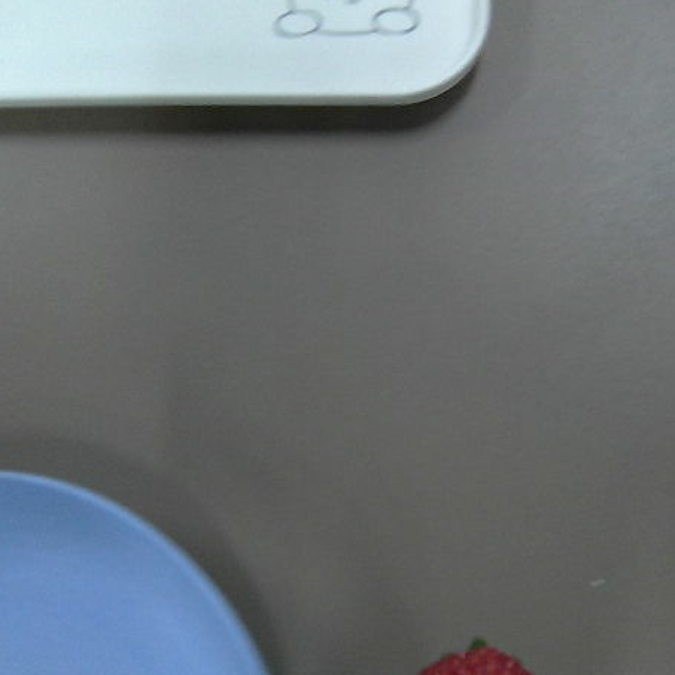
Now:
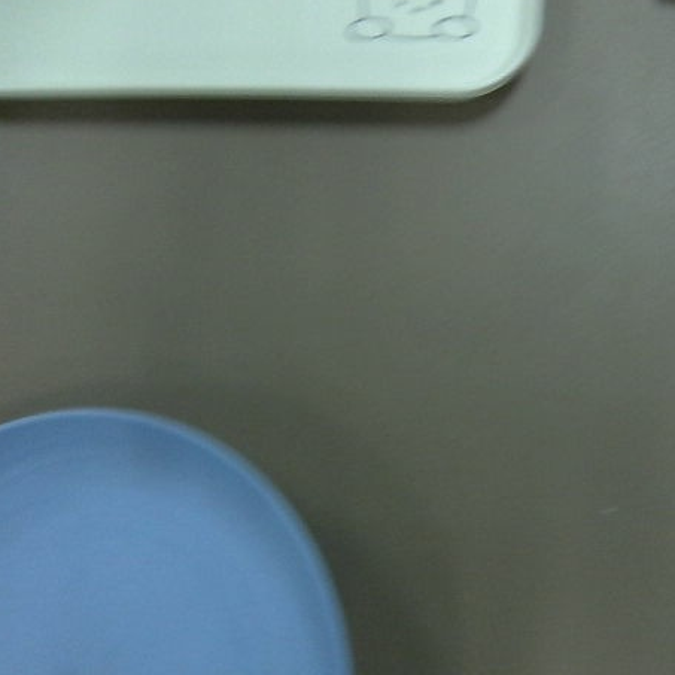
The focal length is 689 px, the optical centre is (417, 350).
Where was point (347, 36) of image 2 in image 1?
[272, 33]
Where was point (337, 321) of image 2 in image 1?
[259, 368]
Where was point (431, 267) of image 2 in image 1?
[368, 303]
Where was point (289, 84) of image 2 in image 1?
[206, 90]
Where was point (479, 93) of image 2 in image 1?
[423, 97]
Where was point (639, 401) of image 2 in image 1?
[611, 462]
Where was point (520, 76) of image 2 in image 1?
[473, 75]
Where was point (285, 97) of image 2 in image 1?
[202, 105]
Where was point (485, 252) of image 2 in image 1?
[430, 285]
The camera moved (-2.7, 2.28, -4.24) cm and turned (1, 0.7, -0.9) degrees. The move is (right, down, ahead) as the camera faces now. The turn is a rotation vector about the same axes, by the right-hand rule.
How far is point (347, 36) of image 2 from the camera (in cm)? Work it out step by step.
Same point in image 1: (272, 33)
Lens distortion: small
Corrected for the turn = (272, 33) rotated by (-1, -0.7, 0.9) degrees = (269, 44)
Disparity in x = 269 - 347 = -78 px
Pixels from centre = 269 - 417 = -148 px
Depth = (focal length × move right - pixels from centre × move ahead) / disparity = (689 × (-2.7) - (-148) × (-4.24)) / (-78) = (-1860.3 - 627.52) / (-78) = -2487.82 / (-78) = 31.9 cm
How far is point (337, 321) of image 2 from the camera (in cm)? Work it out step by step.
Same point in image 1: (259, 368)
Lens distortion: small
Corrected for the turn = (259, 368) rotated by (-1, -0.7, 0.9) degrees = (250, 378)
Disparity in x = 250 - 337 = -87 px
Pixels from centre = 250 - 417 = -167 px
Depth = (focal length × move right - pixels from centre × move ahead) / disparity = (689 × (-2.7) - (-167) × (-4.24)) / (-87) = (-1860.3 - 708.08) / (-87) = -2568.38 / (-87) = 29.5 cm
